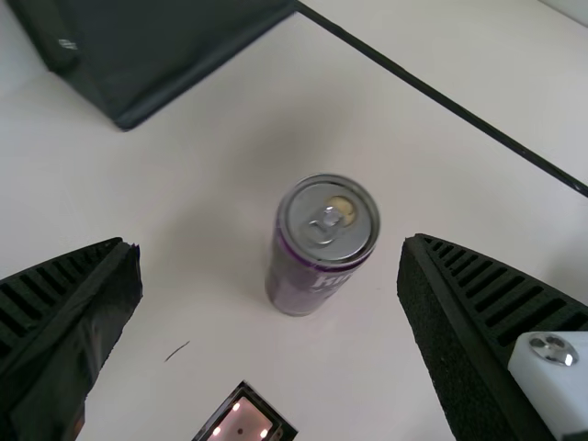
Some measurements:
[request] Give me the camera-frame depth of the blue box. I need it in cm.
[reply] This image doesn't seem to have a blue box in it.
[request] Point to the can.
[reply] (322,239)
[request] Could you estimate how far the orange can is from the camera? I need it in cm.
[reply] I can't find the orange can in this picture.
